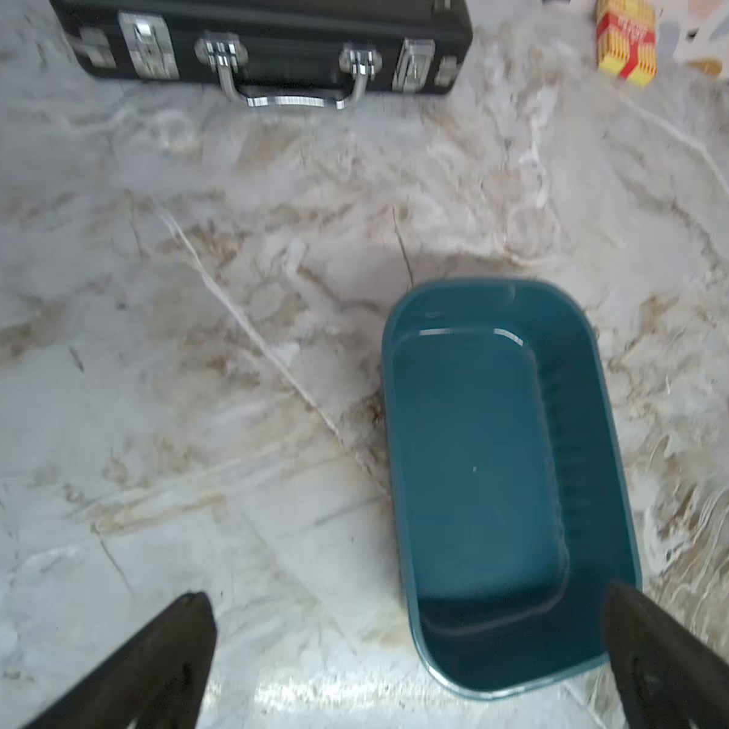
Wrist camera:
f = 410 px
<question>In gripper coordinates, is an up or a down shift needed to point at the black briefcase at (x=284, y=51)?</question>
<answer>up</answer>
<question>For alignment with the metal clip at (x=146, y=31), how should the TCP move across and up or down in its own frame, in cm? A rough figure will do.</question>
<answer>17 cm left, 16 cm up</answer>
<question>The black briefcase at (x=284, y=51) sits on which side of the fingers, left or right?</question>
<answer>left</answer>
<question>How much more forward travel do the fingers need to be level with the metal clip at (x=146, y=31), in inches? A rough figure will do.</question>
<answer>around 11 in</answer>
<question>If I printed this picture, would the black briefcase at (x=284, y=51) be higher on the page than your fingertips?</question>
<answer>yes</answer>
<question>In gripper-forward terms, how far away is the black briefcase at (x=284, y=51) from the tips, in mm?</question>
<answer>around 311 mm</answer>
